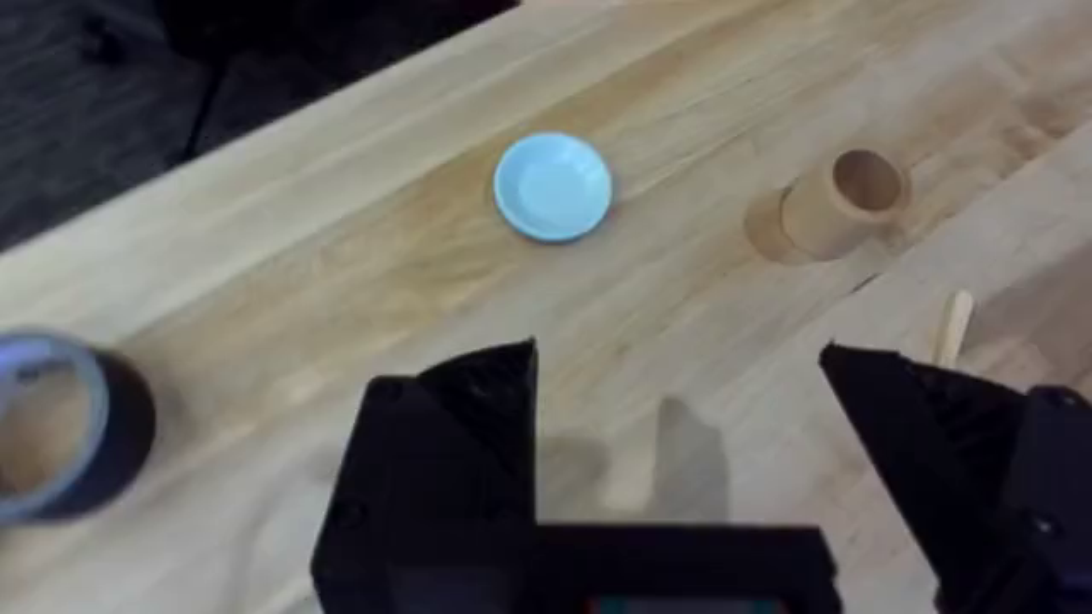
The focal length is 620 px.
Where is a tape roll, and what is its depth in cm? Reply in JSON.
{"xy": [50, 423], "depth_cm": 35.7}
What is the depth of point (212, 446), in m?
0.361
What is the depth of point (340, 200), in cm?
41.6
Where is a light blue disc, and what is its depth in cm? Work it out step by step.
Pixel: (553, 185)
Endpoints: (493, 173), (611, 202)
Span in pixels = sqrt((611 - 493)^2 + (202 - 173)^2) = 122 px
Real span: about 8.2 cm
Distance = focal length * real span / span in pixels = 620 * 8.2 / 122 = 41.7 cm
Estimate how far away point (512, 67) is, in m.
0.461
